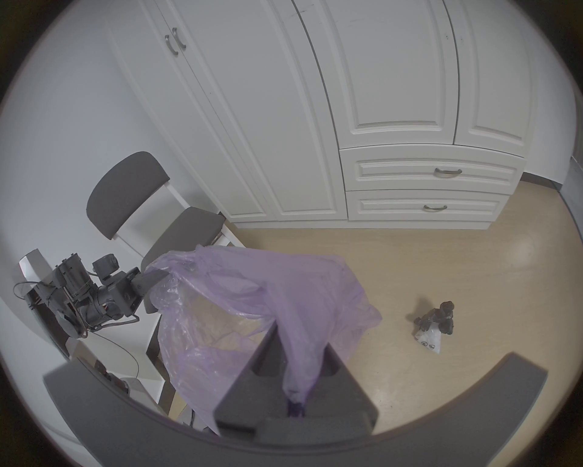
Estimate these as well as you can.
> Find the real distance, not the image one, between the surface at (376, 358) and the surface at (287, 172). [cm] Just the number.
79.5
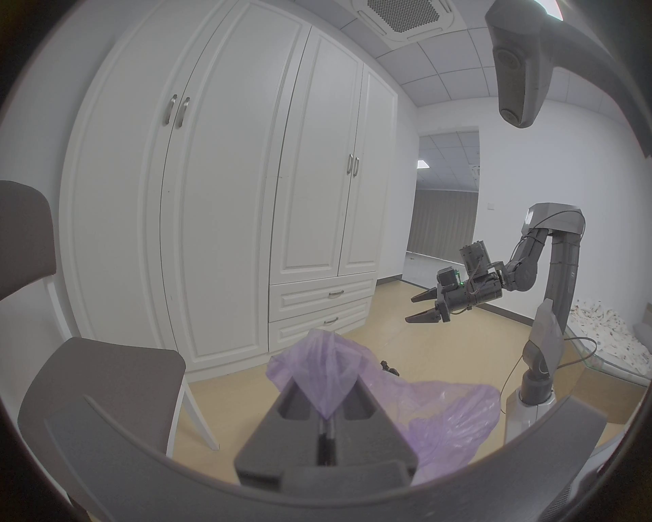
> Find the real distance, not the image one, between the surface at (256, 239) and the surface at (248, 398). [cm] Just the number.
66.5
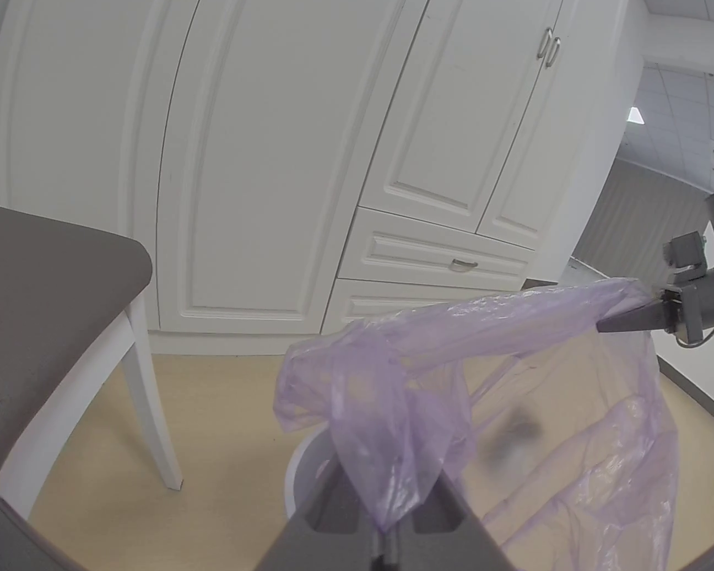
> Find the real distance, not the image one, between the surface at (217, 202) and the surface at (135, 163). [cm] Just the number.
16.8
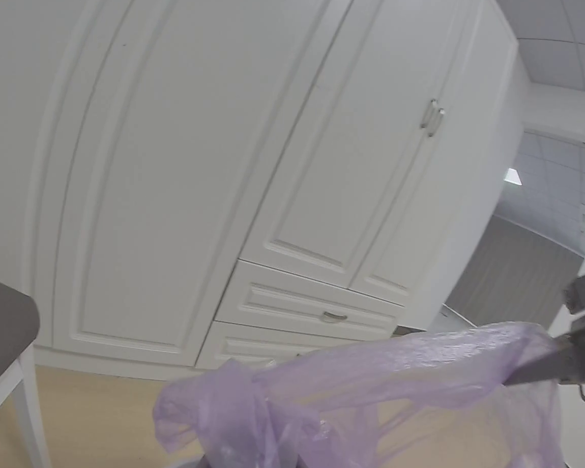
> Find the real distance, not the image one, between the surface at (395, 105) and the surface at (39, 248). [cm] Just the number.
92.8
